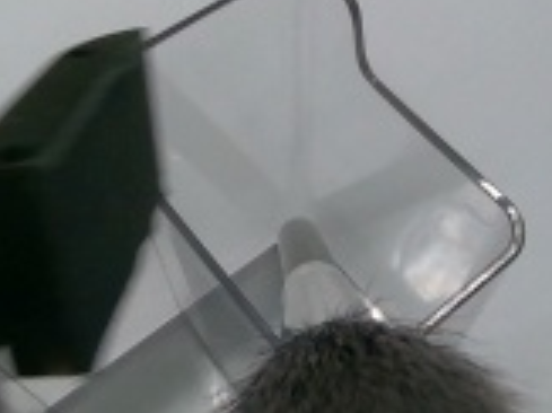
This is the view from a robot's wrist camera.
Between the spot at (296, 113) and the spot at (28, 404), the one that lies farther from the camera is the spot at (28, 404).
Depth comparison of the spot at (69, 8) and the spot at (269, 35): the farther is the spot at (69, 8).
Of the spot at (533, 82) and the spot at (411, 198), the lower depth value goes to the spot at (411, 198).
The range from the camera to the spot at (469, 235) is 12.7 centimeters.
